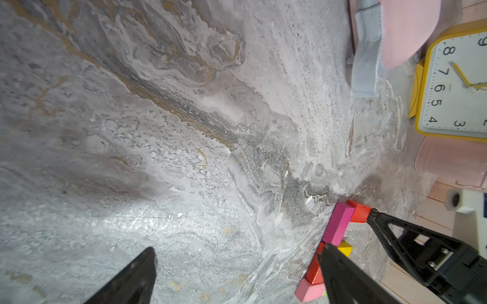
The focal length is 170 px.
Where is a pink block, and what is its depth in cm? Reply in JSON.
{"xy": [344, 210], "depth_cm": 24.6}
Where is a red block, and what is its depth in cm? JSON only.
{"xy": [362, 209], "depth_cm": 27.1}
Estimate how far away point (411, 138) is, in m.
0.34
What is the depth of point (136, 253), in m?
0.12
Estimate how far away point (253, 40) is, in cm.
12.3
